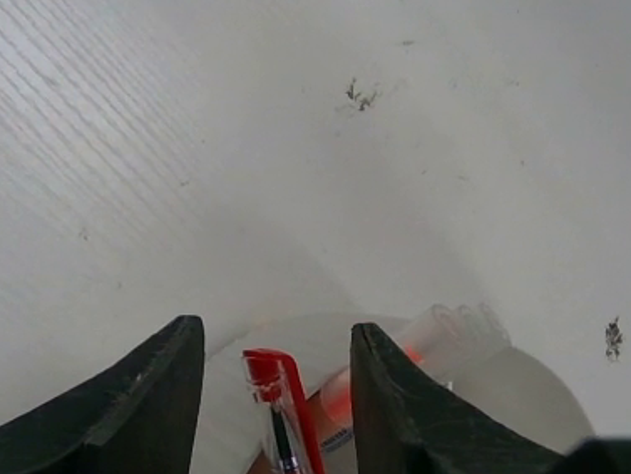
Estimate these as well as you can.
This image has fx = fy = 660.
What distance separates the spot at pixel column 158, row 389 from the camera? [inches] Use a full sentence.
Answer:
The camera sees the spot at pixel column 158, row 389 at a depth of 4.1 inches.
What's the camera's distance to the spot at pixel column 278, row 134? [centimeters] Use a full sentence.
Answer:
Measured from the camera, the spot at pixel column 278, row 134 is 26.1 centimeters away.
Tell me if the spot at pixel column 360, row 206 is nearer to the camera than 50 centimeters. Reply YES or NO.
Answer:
YES
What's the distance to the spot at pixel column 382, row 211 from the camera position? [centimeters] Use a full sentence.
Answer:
The z-distance from the camera to the spot at pixel column 382, row 211 is 28.4 centimeters.
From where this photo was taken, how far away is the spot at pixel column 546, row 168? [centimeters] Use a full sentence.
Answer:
The range from the camera to the spot at pixel column 546, row 168 is 33.2 centimeters.
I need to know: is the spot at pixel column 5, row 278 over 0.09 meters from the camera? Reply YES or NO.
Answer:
YES
